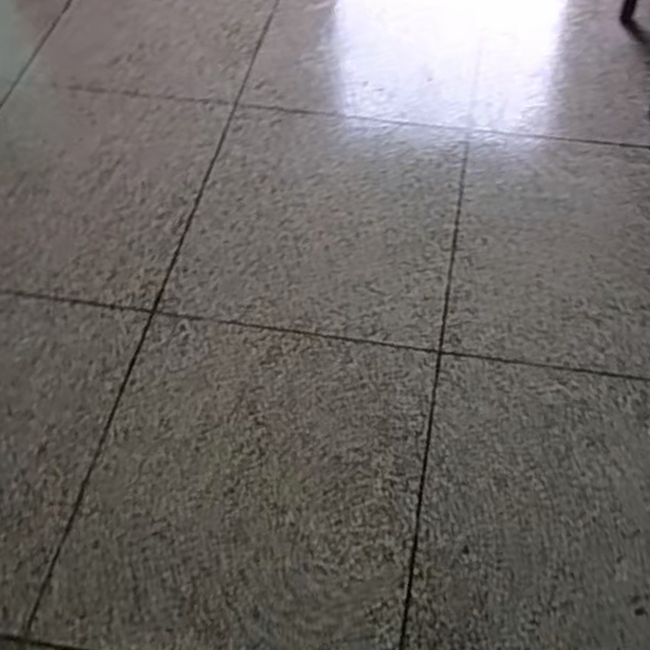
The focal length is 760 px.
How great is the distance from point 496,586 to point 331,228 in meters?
0.785

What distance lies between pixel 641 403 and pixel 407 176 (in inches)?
27.89

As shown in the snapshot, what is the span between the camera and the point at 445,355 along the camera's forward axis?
145.0cm

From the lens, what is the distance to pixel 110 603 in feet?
4.230

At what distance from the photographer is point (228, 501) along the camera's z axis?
4.436 feet

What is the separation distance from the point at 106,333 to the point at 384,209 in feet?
2.080

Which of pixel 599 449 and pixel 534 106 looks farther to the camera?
pixel 534 106

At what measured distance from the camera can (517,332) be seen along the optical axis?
57.70 inches

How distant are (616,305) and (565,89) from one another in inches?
25.58

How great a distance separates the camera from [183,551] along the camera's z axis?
1320 millimetres

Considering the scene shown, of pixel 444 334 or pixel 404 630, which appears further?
pixel 444 334

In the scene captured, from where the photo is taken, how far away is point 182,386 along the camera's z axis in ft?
4.822

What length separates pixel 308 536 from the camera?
1.307 m

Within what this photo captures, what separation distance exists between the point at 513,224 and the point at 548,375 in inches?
14.58

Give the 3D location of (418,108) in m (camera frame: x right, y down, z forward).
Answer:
(0.230, -0.530, 1.811)

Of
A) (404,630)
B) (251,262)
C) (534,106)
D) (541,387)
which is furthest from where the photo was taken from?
(534,106)

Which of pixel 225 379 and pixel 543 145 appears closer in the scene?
pixel 225 379

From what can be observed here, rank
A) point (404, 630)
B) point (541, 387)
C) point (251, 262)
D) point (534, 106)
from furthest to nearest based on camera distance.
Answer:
point (534, 106) > point (251, 262) > point (541, 387) > point (404, 630)

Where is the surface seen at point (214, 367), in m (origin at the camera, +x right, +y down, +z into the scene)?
(-0.207, 0.077, 1.485)

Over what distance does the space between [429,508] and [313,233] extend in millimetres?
636

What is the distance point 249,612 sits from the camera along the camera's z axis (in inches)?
49.66

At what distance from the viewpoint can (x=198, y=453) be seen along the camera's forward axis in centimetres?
140.4

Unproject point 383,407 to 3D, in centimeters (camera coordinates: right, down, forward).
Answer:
(10.9, 14.7, 140.7)
